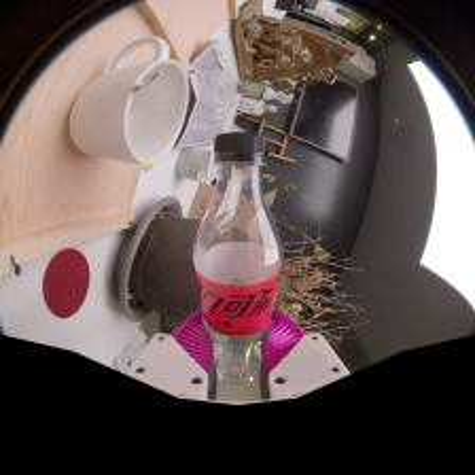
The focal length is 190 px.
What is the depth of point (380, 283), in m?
1.615
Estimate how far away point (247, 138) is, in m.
0.077
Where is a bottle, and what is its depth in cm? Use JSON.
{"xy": [238, 251], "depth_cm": 8.3}
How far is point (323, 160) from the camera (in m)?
2.163
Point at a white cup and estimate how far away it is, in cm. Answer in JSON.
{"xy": [136, 113], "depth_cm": 14.0}
